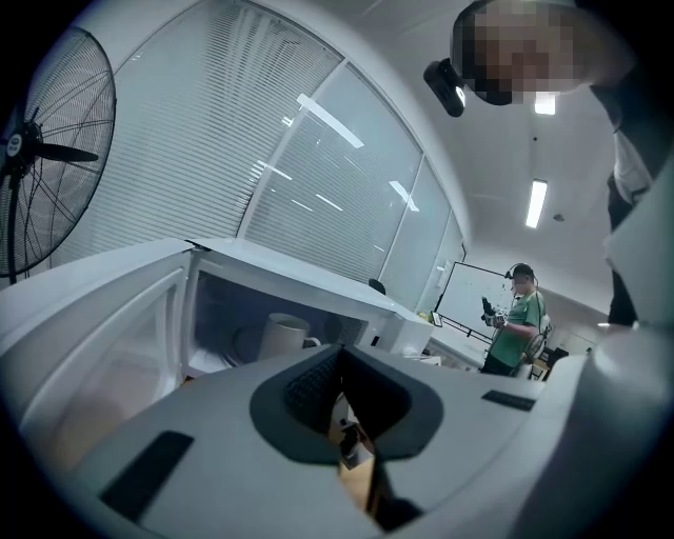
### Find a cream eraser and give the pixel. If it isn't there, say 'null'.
null

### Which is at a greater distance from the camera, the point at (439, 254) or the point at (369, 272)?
The point at (439, 254).

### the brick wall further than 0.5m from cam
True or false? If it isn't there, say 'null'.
null

